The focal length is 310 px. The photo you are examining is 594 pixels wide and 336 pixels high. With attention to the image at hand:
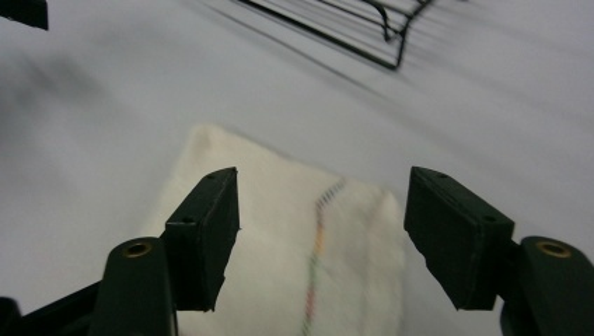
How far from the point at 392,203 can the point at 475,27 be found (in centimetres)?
17.3

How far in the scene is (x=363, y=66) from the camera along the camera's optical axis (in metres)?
0.232

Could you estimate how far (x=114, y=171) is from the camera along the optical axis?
20.6 cm

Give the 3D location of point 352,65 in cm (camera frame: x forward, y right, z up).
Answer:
(23.4, 4.3, 7.9)

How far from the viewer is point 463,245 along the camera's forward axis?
0.072 metres

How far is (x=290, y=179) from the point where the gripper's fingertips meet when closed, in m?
0.076

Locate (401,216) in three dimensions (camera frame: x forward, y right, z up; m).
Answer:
(0.167, 0.058, -0.027)

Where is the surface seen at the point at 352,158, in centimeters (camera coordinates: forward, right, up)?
(19.0, 3.5, 0.6)

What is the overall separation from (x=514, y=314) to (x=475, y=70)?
0.667ft

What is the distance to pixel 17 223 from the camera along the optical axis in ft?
0.633

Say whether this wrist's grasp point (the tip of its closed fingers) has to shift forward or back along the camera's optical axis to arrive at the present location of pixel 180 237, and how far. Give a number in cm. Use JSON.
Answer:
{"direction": "back", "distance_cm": 4.4}

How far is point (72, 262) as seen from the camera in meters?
0.175

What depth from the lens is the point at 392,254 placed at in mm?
157

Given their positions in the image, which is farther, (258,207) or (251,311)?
(258,207)

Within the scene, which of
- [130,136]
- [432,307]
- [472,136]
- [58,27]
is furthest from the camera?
[58,27]

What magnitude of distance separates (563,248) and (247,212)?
0.144 metres

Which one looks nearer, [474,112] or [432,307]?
[432,307]

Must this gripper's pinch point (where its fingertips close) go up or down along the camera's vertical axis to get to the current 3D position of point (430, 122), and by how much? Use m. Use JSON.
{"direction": "up", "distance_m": 0.036}

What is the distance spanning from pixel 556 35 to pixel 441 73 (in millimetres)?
93

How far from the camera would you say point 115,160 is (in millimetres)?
212

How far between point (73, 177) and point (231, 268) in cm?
13.6

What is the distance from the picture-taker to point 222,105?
227 mm

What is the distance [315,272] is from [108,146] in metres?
0.173

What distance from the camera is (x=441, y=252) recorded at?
0.080 meters

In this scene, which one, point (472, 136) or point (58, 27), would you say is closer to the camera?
point (472, 136)

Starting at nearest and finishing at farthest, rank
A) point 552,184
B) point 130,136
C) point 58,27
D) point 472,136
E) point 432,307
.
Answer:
point 432,307, point 552,184, point 472,136, point 130,136, point 58,27

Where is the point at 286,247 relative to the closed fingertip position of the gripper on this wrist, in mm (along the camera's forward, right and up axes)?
(53, -14, -36)
